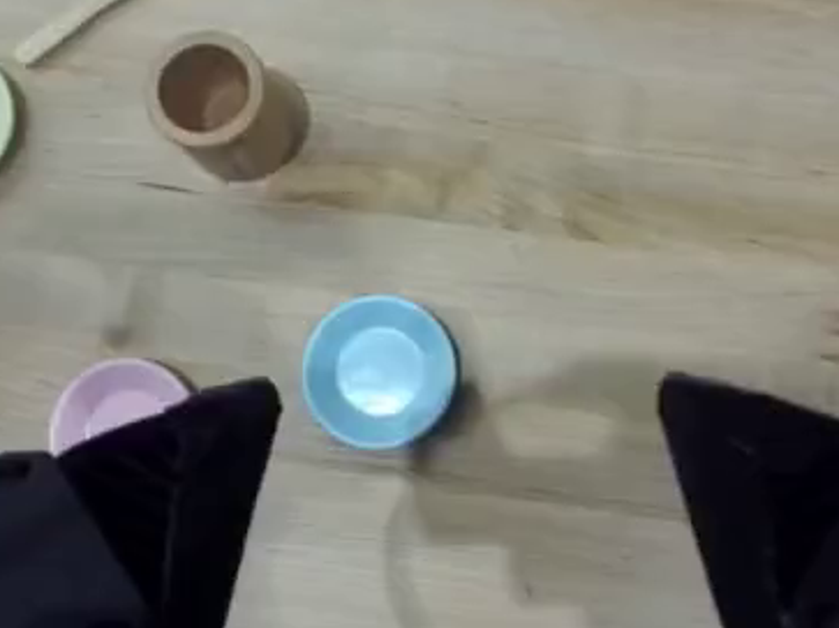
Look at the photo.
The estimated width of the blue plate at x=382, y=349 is 7.8 centimetres.
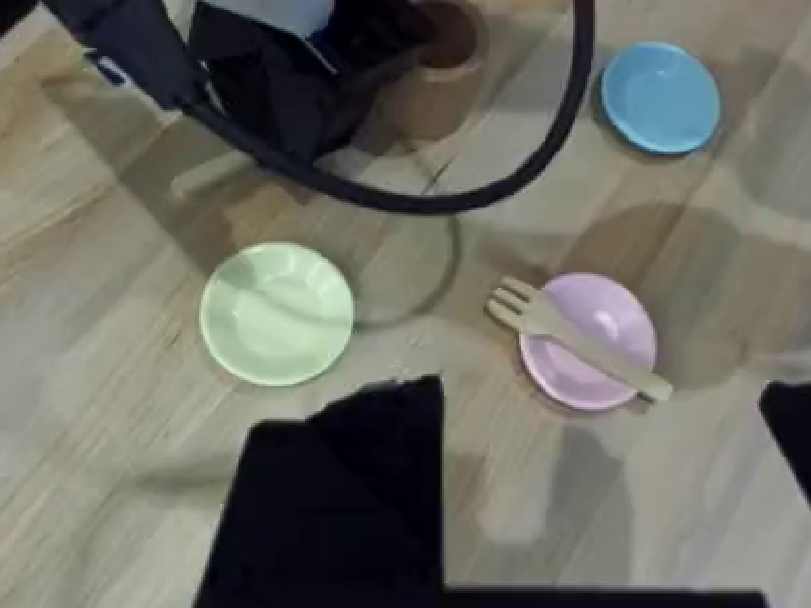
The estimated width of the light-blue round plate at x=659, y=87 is 7.8 centimetres.
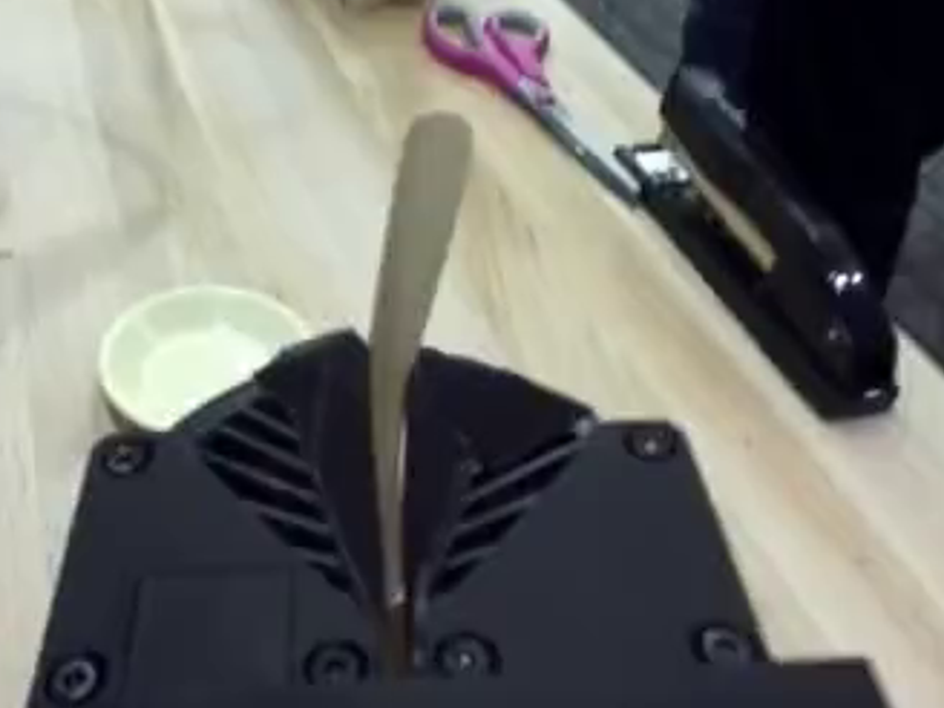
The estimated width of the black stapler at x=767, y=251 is 5.7 centimetres.
